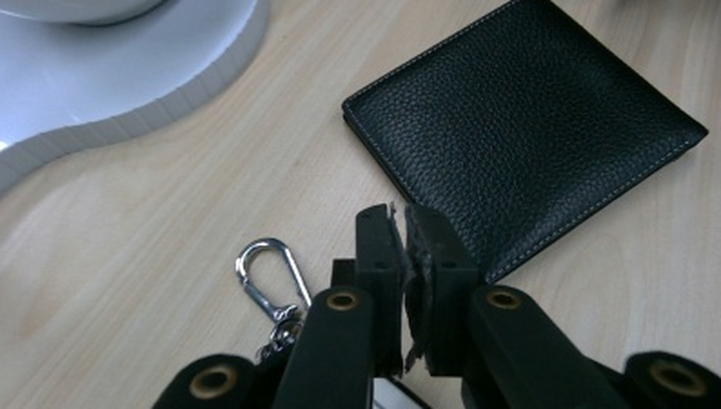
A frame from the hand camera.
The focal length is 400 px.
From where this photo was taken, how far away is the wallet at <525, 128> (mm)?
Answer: 158
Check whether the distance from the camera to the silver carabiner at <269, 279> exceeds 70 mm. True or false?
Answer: True
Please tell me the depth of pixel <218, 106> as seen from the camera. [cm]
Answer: 19.2
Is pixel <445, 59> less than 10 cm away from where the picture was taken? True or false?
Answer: False
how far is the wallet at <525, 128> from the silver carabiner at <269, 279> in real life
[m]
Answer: 0.118
